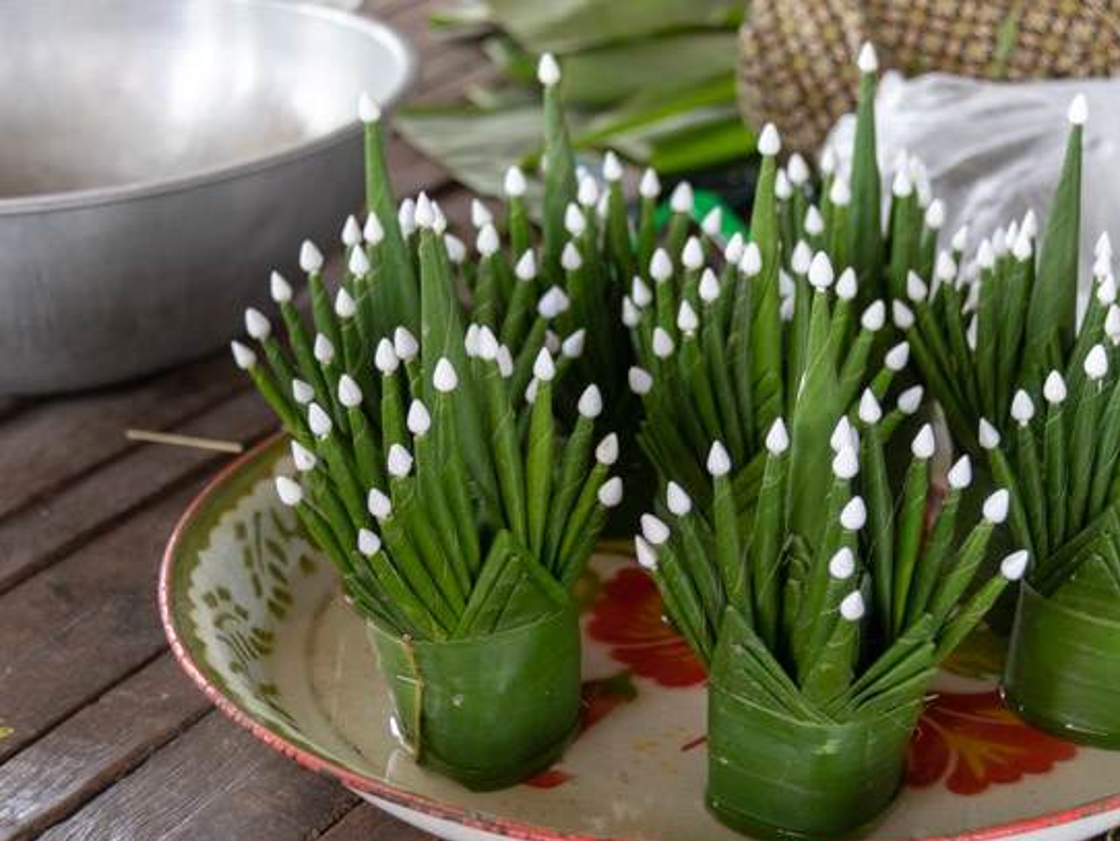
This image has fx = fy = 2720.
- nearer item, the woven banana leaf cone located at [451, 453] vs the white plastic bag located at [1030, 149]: the woven banana leaf cone
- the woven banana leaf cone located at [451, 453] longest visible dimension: 21.0 cm
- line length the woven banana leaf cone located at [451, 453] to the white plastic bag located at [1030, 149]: 48.9 cm
